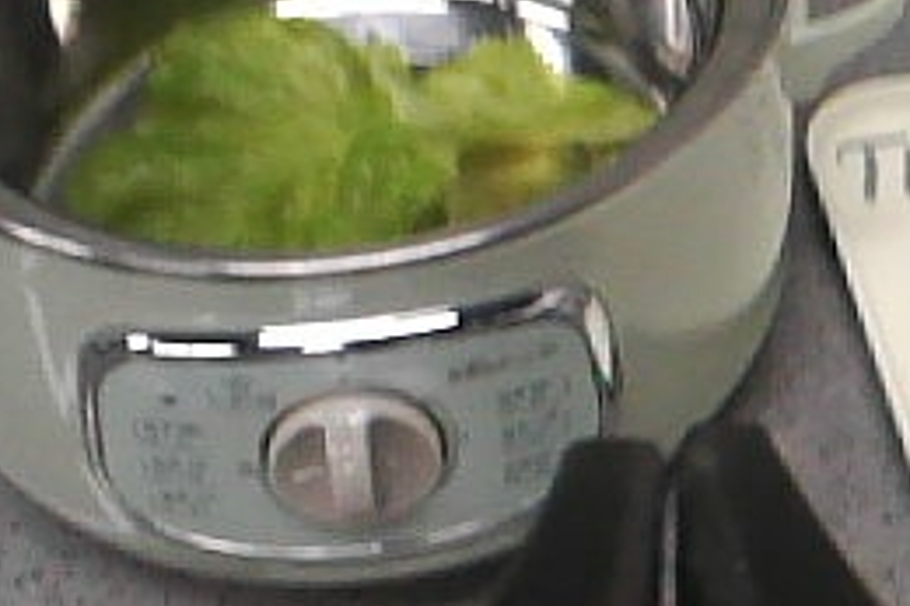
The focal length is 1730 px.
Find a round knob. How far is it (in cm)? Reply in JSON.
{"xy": [351, 457], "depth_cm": 37.2}
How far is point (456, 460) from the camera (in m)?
0.393
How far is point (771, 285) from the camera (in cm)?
47.3
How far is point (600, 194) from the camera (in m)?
0.382
